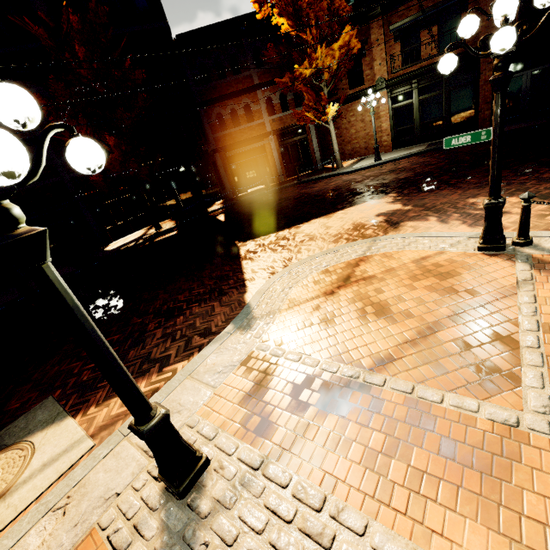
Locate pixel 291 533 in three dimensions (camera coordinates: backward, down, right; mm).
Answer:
(-2145, 2014, 131)

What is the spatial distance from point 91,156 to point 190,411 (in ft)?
9.91

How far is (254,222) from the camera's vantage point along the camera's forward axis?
1220 centimetres

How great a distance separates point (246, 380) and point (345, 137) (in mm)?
19786

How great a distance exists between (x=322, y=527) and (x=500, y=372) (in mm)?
2293

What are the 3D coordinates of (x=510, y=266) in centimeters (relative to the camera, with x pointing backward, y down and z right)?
(-429, -13, 367)

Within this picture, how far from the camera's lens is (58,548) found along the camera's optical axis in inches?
99.2

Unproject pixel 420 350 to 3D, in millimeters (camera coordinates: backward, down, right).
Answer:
(-3361, 919, 1780)

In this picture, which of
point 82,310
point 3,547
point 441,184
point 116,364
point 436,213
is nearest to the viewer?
point 82,310

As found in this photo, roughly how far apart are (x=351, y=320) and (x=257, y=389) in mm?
1733

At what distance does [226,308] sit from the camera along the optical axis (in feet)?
19.4

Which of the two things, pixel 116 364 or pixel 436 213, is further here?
pixel 436 213

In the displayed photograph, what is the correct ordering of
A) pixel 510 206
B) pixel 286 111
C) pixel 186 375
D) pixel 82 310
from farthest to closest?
pixel 286 111 > pixel 510 206 > pixel 186 375 > pixel 82 310

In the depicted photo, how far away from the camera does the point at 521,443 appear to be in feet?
7.46

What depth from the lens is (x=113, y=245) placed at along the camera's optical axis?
16.2 metres

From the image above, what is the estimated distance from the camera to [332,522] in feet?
6.98

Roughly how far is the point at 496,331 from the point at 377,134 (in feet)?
59.8

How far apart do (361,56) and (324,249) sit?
628 inches

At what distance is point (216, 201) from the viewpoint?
66.6 ft

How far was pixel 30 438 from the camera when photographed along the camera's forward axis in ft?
13.3

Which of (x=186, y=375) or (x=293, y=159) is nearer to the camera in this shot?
(x=186, y=375)

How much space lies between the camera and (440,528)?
1.95m

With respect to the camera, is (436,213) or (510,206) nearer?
(510,206)
